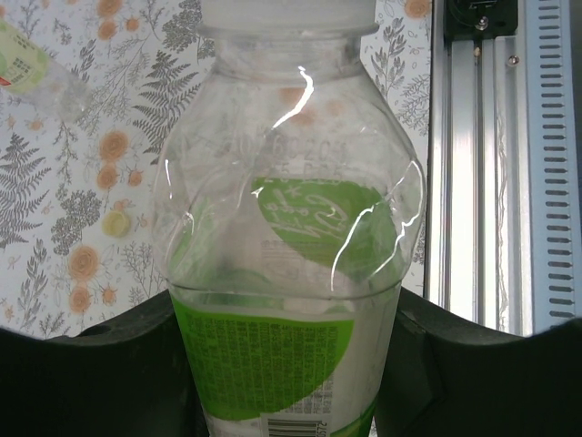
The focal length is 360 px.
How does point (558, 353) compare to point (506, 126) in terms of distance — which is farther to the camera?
point (506, 126)

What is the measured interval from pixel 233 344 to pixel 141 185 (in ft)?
1.276

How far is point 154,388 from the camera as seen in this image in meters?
0.070

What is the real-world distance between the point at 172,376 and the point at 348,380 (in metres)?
0.039

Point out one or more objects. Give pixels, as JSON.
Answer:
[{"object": "white cap", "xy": [286, 14]}, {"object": "clear bottle", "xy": [286, 228]}]

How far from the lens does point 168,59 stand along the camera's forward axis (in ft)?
1.486

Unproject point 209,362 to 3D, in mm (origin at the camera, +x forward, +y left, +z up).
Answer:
(80, 18, -32)

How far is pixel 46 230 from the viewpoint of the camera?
1.433 feet

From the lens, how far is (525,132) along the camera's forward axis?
347 mm

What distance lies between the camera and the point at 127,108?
1.476ft

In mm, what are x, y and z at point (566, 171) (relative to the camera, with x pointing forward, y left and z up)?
(333, -264, 45)

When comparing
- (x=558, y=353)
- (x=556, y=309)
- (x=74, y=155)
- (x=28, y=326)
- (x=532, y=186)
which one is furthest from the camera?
(x=74, y=155)

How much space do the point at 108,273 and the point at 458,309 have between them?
0.373 m

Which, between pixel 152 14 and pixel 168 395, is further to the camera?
pixel 152 14

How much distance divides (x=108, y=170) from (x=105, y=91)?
11.2 cm

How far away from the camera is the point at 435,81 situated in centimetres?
37.7

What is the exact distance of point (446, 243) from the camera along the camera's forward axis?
0.341m

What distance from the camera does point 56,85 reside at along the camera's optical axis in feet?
1.374
